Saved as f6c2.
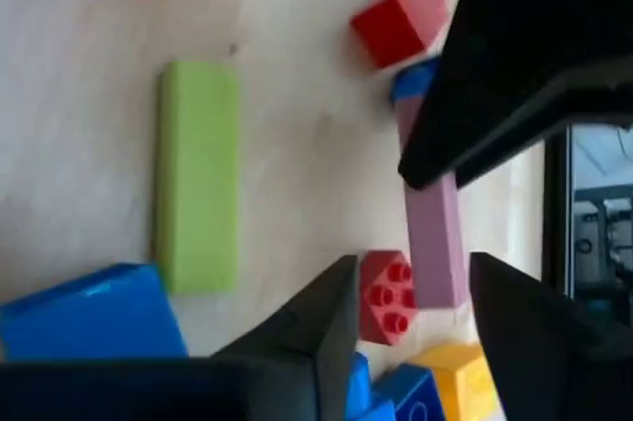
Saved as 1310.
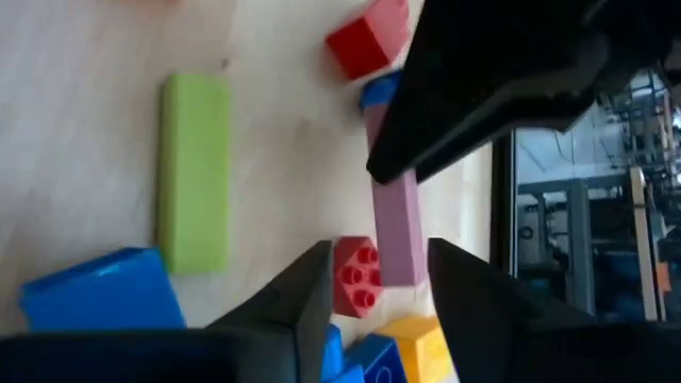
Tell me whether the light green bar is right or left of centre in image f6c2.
left
